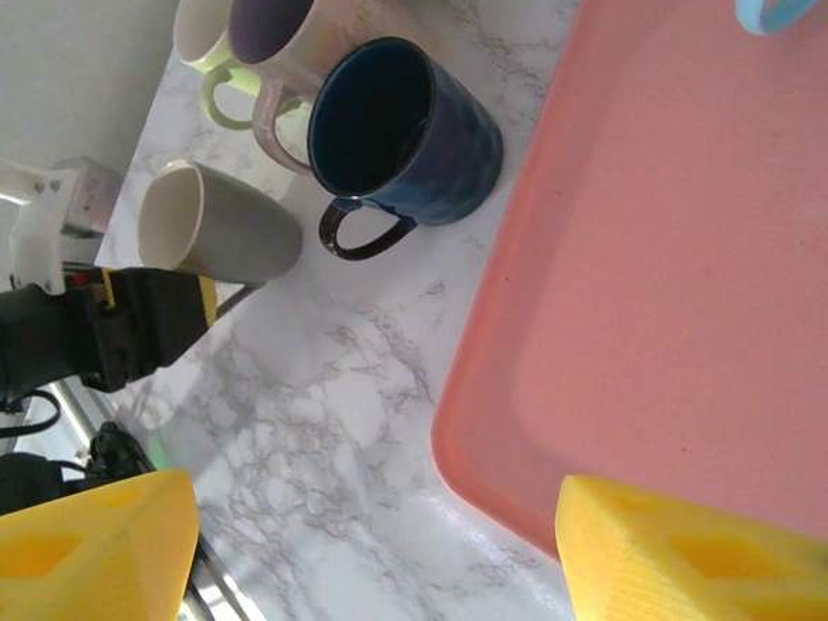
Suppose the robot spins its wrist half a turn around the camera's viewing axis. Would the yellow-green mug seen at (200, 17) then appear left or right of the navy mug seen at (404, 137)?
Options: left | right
right
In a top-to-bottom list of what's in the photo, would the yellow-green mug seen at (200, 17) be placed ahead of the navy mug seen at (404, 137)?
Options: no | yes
yes
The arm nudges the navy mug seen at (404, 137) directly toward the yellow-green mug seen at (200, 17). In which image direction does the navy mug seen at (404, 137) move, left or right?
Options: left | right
left
